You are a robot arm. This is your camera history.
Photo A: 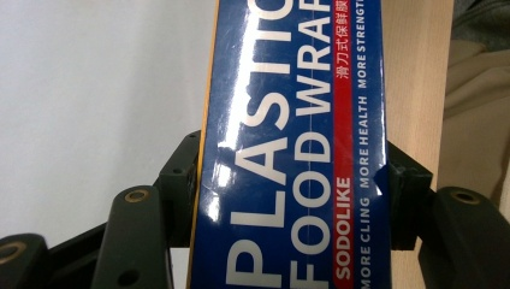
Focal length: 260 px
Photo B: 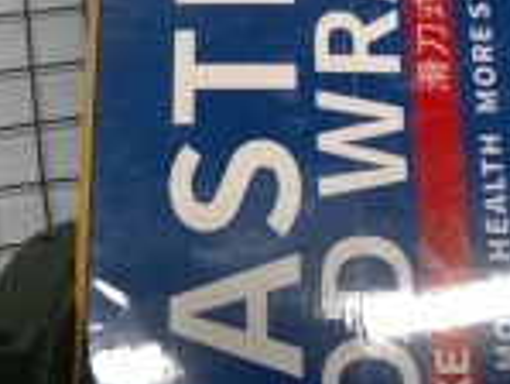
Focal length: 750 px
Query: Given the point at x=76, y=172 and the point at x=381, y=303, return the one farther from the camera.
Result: I'd go with the point at x=76, y=172.
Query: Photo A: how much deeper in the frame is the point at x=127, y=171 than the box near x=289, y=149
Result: by 92 mm
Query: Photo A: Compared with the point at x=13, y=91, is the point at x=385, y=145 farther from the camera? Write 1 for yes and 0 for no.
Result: 0
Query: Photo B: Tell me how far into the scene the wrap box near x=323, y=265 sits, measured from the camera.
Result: Approximately 78 mm.
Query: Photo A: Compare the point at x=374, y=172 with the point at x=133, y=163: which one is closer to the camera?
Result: The point at x=374, y=172 is nearer.
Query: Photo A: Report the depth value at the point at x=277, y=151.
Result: 76 mm, roughly.
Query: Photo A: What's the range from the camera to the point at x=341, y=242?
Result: I'd estimate 69 mm.
